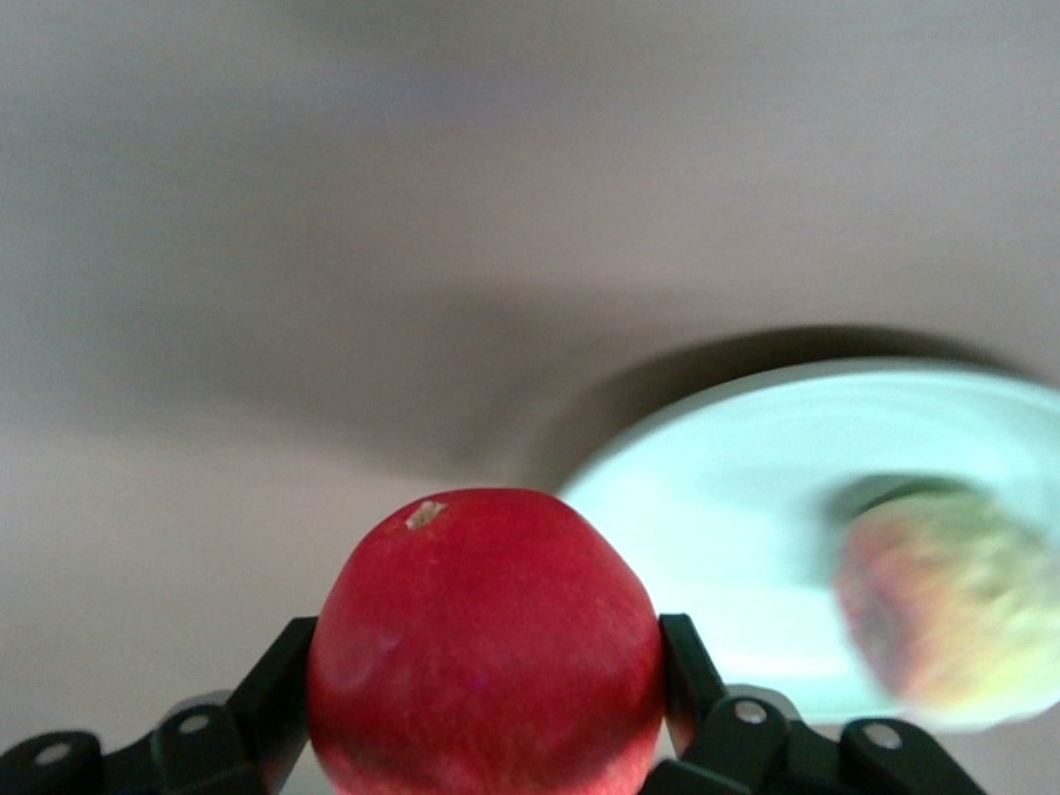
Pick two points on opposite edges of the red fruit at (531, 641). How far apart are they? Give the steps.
Real span ≈ 6.8 cm
Endpoints: (313, 641), (660, 641)
Span in pixels = 660 − 313 = 347 px
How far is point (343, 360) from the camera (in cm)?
23.2
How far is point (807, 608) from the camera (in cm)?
28.5
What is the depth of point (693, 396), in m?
0.215
